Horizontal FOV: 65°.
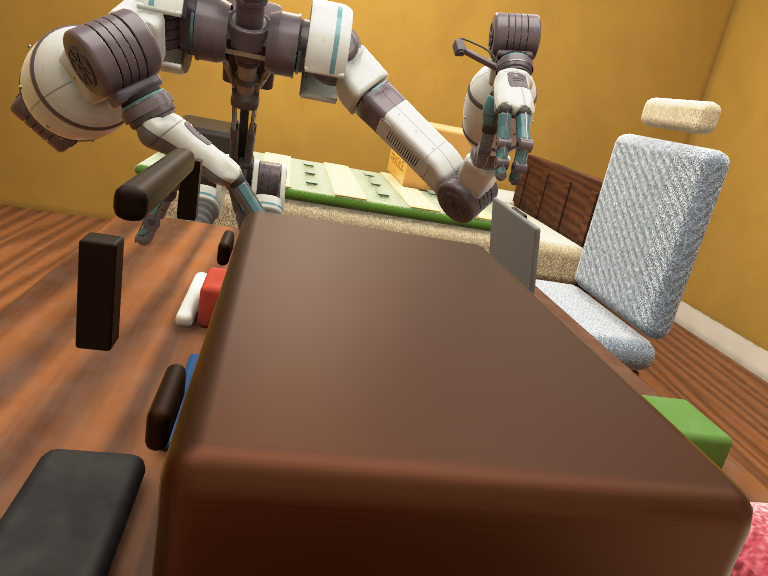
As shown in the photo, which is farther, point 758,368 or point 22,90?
point 758,368

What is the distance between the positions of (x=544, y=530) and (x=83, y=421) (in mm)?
446

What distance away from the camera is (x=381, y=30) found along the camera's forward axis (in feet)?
11.660

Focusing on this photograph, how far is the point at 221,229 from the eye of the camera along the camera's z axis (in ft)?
4.162

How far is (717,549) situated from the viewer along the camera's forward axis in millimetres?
307

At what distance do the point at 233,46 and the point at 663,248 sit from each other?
1.183 meters

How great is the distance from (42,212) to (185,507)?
388.5cm

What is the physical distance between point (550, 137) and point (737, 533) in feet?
12.708

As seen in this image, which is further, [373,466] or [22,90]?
[22,90]

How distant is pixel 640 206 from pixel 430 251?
1.229m

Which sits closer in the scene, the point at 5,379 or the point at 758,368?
the point at 5,379

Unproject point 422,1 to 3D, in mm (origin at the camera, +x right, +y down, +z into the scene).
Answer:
(224, -1668, 3533)

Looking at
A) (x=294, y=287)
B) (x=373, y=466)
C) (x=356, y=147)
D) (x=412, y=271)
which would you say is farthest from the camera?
(x=356, y=147)

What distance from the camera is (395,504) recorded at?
271 mm

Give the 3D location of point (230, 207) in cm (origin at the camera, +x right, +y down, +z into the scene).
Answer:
(-57.5, -30.1, 227.1)

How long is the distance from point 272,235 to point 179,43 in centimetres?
106.9

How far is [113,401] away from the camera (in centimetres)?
59.9

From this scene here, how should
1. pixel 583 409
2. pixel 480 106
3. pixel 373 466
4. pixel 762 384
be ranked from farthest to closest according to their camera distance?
pixel 762 384, pixel 480 106, pixel 583 409, pixel 373 466

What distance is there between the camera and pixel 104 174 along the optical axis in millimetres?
3604

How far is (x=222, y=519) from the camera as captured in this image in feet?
0.850

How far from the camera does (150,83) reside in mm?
734

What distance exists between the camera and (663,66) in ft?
12.666

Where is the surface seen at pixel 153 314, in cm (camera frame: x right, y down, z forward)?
(-30.7, 3.5, 80.8)
